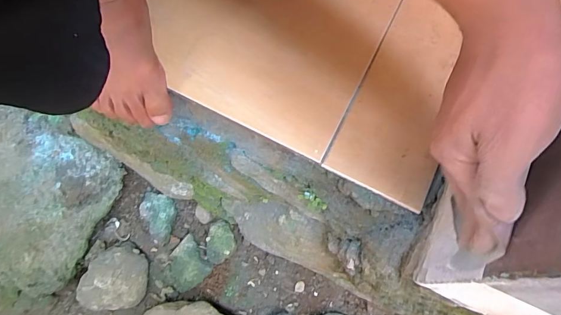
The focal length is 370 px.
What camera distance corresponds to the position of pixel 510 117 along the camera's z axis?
0.608 feet

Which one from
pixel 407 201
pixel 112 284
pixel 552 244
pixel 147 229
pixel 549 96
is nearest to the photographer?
pixel 549 96

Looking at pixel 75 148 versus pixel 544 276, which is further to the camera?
pixel 75 148

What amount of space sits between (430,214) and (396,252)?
5.8 cm

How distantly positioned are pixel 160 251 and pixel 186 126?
39.4 cm

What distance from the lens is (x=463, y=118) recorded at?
0.201 m

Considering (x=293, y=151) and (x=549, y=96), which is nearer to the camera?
(x=549, y=96)

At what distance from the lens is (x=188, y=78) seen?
41.9 cm

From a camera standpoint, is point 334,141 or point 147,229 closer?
point 334,141

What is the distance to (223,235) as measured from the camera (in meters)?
0.748

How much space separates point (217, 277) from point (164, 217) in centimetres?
16.4

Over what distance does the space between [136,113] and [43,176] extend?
44.6cm

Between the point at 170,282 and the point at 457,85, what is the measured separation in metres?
0.700

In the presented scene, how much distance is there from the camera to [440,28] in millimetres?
462

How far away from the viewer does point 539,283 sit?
7.97 inches

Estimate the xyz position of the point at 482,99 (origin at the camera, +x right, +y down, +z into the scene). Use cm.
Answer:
(10.2, -2.9, 19.3)

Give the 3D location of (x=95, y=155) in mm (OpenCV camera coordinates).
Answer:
(-376, -4, 744)

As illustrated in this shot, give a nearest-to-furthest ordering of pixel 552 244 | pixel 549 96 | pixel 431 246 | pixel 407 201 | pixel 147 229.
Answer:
pixel 549 96
pixel 552 244
pixel 431 246
pixel 407 201
pixel 147 229

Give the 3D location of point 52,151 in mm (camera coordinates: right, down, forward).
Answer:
(-467, -11, 745)

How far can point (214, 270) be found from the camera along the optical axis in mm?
758

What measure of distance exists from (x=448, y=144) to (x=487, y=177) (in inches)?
1.05

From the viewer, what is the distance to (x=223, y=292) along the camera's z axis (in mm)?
756

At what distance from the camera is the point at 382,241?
0.428 meters
